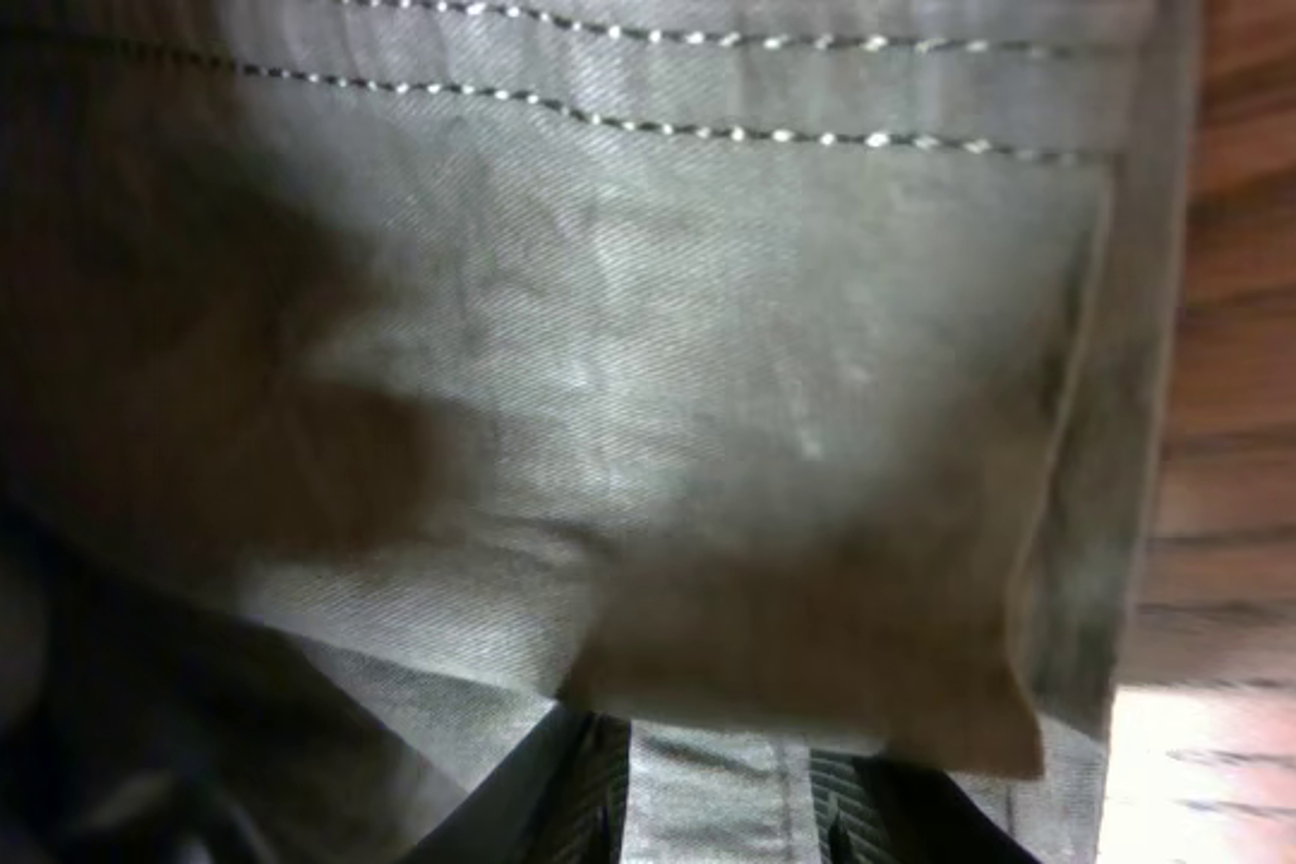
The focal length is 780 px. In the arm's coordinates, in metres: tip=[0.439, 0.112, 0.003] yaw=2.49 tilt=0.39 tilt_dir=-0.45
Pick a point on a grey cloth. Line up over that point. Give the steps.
Grey cloth: at (567, 356)
Going straight down, the gripper lands at: (755, 639)
Gap right in the picture ≈ -0.027 m
Gap up in the picture ≈ 0.036 m
Picture right, in the arm's axes = (cos(yaw), sin(yaw)) = (cos(2.49), sin(2.49)) = (-0.795, 0.606)
Picture up, in the arm's axes = (-sin(yaw), cos(yaw)) = (-0.606, -0.795)
Move = gap right × picture right + gap up × picture up = -0.027 × (-0.795, 0.606) + 0.036 × (-0.606, -0.795) = (0.000, -0.045) m
Target = tip + move = (0.439, 0.112) + (0.000, -0.045) = (0.439, 0.067) m
Length of the move = √(0.000² + (-0.045)²) = 0.045 m
Already lined up (within 0.02 m)? 0.045 ≥ 0.02, so no
